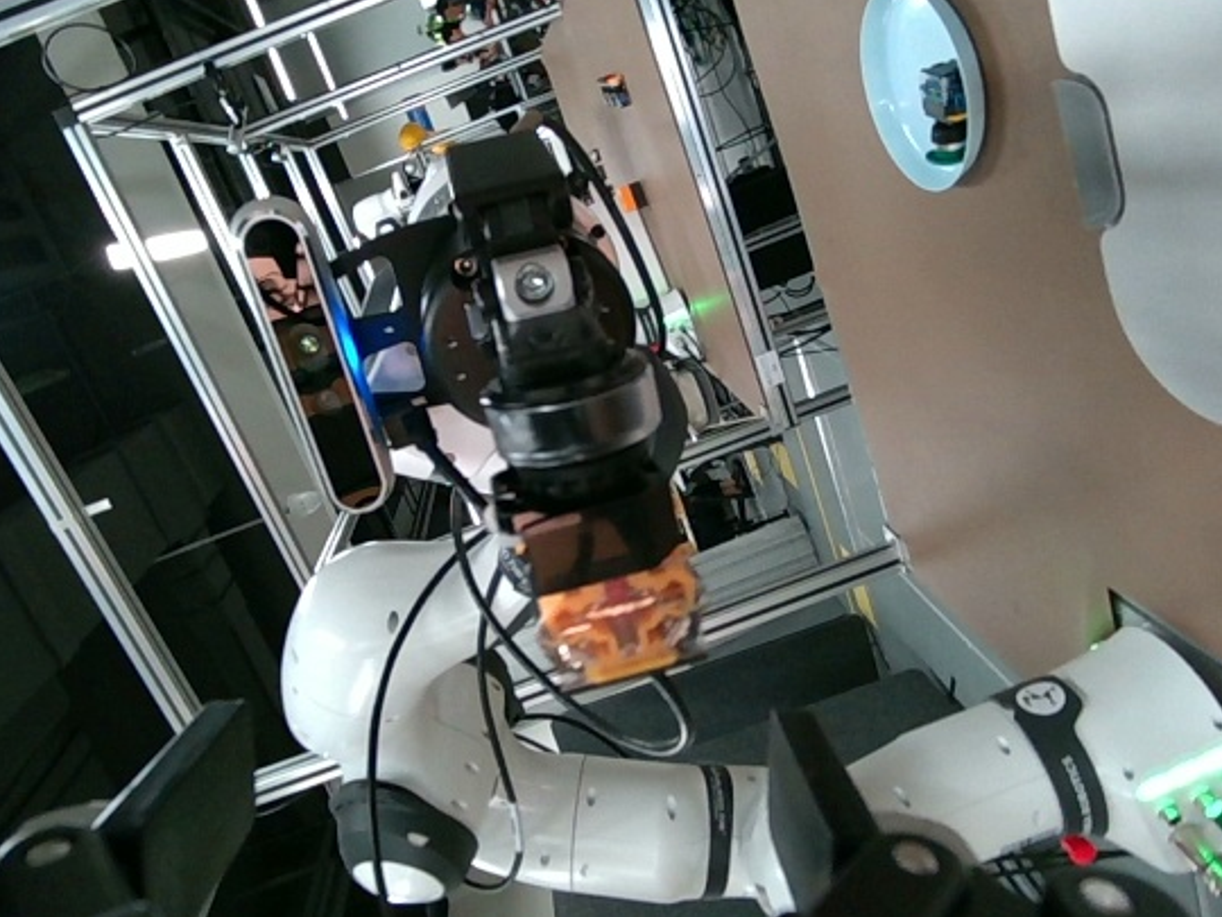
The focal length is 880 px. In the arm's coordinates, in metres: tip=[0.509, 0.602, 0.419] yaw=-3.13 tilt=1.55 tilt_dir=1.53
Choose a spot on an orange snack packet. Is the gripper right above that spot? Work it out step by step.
Orange snack packet: at (621, 621)
Spot straight below the gripper: right of the picture
Gap right in the picture ≈ -0.010 m
Gap up in the picture ≈ -0.007 m
Picture right, in the arm's axes = (cos(yaw), sin(yaw)) = (cos(-3.13), sin(-3.13)) = (-1.000, -0.012)
Picture up, in the arm's axes = (-sin(yaw), cos(yaw)) = (0.012, -1.000)
Move = gap right · picture right + gap up · picture up = -0.010 · (-1.000, -0.012) + (-0.007) · (0.012, -1.000) = (0.010, 0.007) m
Goal = tip + move = (0.509, 0.602) + (0.010, 0.007) = (0.519, 0.609) m
Distance to move = √(0.010² + 0.007²) = 0.012 m
Lined up (within 0.02 m)? 0.012 < 0.02, so yes
